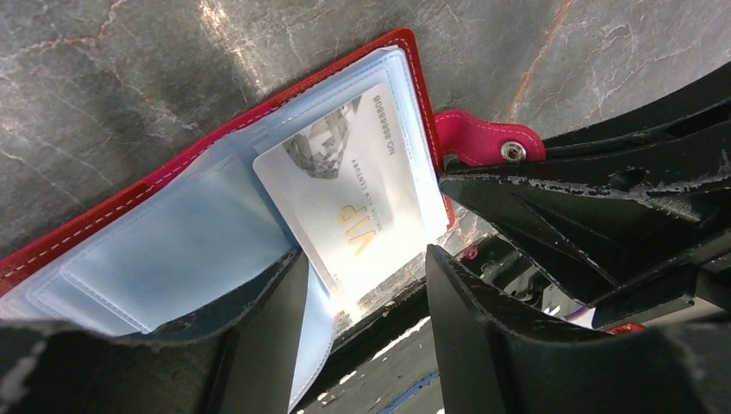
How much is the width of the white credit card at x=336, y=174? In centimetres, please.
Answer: 5.4
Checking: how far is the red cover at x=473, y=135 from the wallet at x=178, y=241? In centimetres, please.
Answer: 11.3
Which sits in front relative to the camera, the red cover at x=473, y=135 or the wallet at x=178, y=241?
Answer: wallet
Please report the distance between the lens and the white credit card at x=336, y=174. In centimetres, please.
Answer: 13.4
